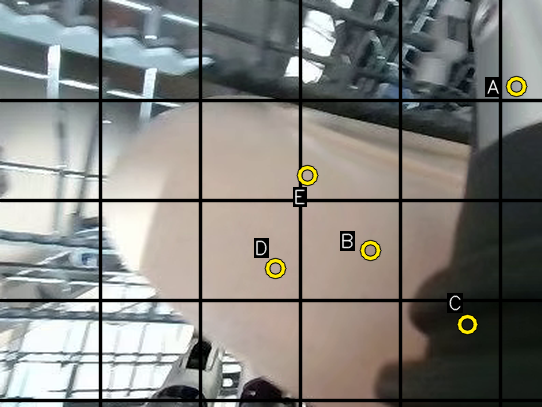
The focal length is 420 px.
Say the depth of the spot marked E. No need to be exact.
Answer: 3 inches.
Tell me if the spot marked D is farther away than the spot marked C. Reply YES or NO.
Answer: YES.
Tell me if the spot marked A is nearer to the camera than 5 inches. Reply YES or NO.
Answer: YES.
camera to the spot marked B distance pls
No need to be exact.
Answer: 3 inches.
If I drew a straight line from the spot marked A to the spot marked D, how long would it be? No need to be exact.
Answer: 2 inches.
